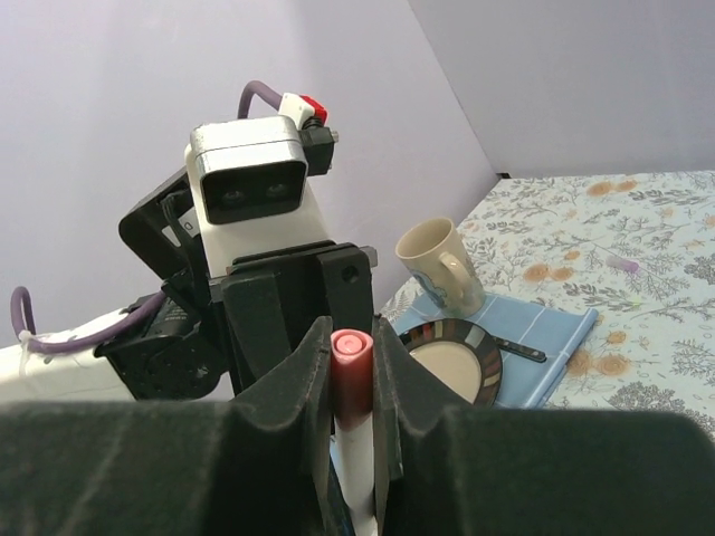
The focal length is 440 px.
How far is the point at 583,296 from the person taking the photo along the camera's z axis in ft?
1.877

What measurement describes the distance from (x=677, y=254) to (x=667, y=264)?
1.9 centimetres

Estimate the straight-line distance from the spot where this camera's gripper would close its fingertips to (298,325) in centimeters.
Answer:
5.6

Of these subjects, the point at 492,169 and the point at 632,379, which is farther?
the point at 492,169

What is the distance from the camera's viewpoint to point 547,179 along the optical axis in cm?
83.2

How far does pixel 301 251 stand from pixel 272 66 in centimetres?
59.7

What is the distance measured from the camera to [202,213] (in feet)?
0.630

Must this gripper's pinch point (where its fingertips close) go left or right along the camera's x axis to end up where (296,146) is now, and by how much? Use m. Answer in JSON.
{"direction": "left", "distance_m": 0.022}

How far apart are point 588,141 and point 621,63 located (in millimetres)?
148

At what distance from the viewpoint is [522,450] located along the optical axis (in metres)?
0.033

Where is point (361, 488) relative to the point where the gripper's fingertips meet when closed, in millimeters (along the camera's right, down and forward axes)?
(3, 55, 1)

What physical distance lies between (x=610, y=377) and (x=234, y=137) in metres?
0.469

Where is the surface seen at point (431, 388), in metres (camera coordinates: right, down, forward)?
(0.015, 0.023, 0.087)

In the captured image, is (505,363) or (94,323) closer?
(94,323)

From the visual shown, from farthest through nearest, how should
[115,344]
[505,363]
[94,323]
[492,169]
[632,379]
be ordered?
[492,169], [505,363], [632,379], [94,323], [115,344]

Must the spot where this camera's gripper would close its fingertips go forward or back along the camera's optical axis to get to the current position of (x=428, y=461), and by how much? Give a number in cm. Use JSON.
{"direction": "back", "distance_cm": 10.3}

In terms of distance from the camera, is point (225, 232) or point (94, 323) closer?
point (225, 232)

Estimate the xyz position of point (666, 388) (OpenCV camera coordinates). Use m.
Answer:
(0.304, 0.114, 0.428)

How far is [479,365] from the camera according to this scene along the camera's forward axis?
1.838 ft

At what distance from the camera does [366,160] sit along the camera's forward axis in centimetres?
80.5

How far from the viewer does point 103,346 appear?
284mm

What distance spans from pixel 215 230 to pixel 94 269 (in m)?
0.521

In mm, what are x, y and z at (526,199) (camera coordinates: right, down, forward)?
(317, -138, 821)

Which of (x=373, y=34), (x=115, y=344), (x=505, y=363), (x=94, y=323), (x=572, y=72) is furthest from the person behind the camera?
(x=373, y=34)

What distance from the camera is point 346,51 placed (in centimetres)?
75.5

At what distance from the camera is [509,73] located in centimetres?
76.0

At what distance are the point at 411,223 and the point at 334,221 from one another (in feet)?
0.561
